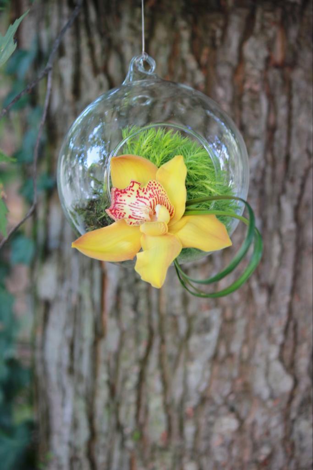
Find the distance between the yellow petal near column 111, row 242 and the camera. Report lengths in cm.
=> 39.5
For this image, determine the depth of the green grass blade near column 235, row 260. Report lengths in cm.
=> 38.2
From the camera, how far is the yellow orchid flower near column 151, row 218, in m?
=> 0.395
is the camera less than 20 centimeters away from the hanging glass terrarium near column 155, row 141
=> Nope.
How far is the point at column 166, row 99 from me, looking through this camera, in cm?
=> 45.1
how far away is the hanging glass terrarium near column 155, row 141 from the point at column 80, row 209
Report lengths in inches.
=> 2.5
